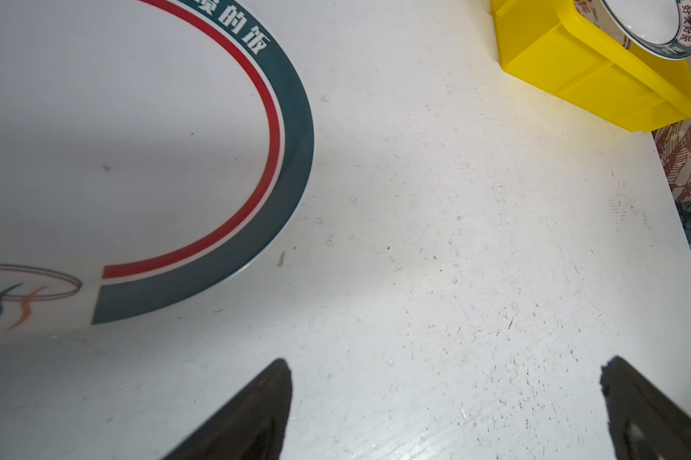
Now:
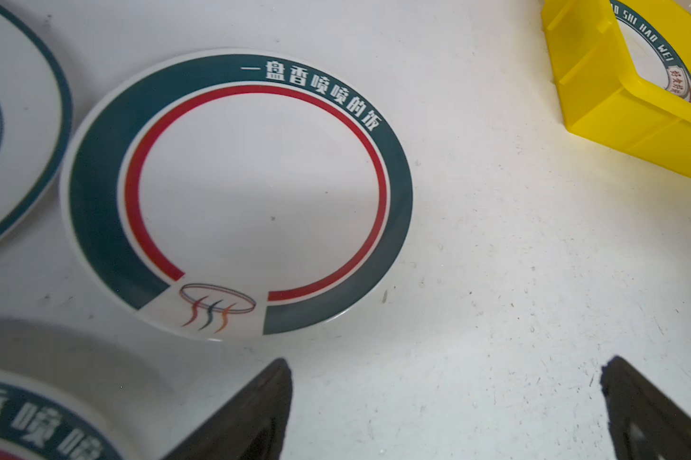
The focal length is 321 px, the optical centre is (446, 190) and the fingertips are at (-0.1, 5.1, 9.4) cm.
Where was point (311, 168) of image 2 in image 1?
[168, 100]
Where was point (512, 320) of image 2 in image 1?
[434, 273]
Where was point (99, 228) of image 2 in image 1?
out of view
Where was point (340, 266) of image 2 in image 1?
[217, 226]
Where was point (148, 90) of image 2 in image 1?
out of view
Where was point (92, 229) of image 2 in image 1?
out of view
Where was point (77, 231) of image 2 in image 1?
out of view
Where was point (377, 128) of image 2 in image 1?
[264, 50]
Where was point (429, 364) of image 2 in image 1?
[337, 329]
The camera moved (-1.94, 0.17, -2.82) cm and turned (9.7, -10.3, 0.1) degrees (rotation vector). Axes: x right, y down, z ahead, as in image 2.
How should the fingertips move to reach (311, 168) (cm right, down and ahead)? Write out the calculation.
Same point in image 1: (168, 100)
Lens distortion: small
Without the rotation = (168, 100) rotated by (-9.7, 10.3, -0.1) degrees = (262, 164)
Disparity in x = 262 - 311 = -49 px
Pixels from centre = 262 - 446 = -184 px
Depth = (focal length * move right - pixels from centre * move ahead) / disparity = (321 * (-1.94) - (-184) * (-2.82)) / (-49) = (-622.74 - 518.88) / (-49) = -1141.62 / (-49) = 23.3 cm
Right of the camera = (x - centre x) * depth / focal length = (311 - 446) * 23.3 / 321 = -9.8 cm
Down from the camera = (y - centre y) * depth / focal length = (168 - 190) * 23.3 / 321 = -1.6 cm
From the fingertips = (right, down, depth) - fingertips = (-9.8, -1.6, 23.3) - (-0.1, 5.1, 9.4) = (-9.7, -6.7, 13.9) cm
If I closed now, would that point be between the fingertips? no
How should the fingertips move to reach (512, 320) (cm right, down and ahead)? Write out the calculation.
Same point in image 1: (434, 273)
Lens distortion: small
Without the rotation = (434, 273) rotated by (-9.7, 10.3, -0.1) degrees = (493, 336)
Disparity in x = 493 - 512 = -19 px
Pixels from centre = 493 - 446 = 47 px
Depth = (focal length * move right - pixels from centre * move ahead) / disparity = (321 * (-1.94) - 47 * (-2.82)) / (-19) = (-622.74 - (-132.54)) / (-19) = -490.2 / (-19) = 25.8 cm
Right of the camera ≈ 5.4 cm
Down from the camera ≈ 9.8 cm
From the fingertips = (right, down, depth) - fingertips = (5.4, 9.8, 25.8) - (-0.1, 5.1, 9.4) = (5.5, 4.7, 16.4) cm
If I closed now, would that point be between the fingertips? no
